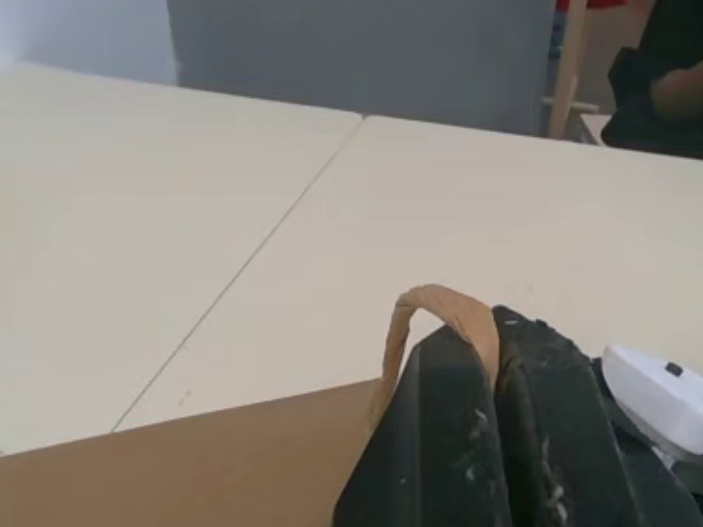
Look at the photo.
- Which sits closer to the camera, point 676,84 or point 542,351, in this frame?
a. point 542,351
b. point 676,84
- a
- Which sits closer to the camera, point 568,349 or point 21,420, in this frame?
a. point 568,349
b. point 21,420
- a
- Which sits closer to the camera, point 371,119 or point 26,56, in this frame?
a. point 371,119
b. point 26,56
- a
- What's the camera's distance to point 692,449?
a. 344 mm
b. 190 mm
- b
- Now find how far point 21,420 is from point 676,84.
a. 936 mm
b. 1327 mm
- a
